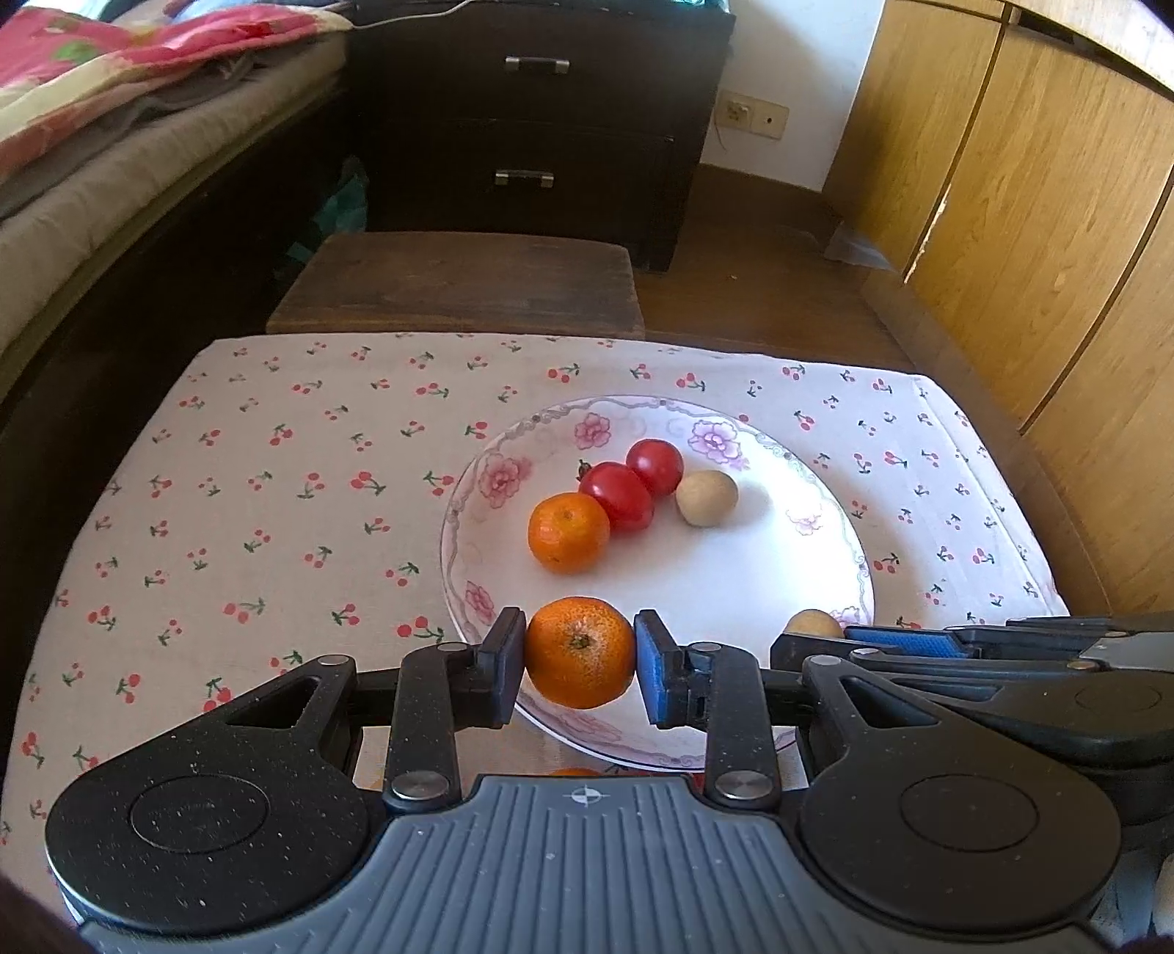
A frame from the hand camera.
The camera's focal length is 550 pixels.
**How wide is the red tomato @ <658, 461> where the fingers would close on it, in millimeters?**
around 28 mm

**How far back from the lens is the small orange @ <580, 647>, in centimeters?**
around 14 cm

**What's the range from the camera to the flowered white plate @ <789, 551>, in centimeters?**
around 25 cm

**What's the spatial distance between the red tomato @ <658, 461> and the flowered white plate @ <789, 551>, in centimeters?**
around 8 cm

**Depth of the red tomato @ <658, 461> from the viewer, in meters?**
around 0.26 m

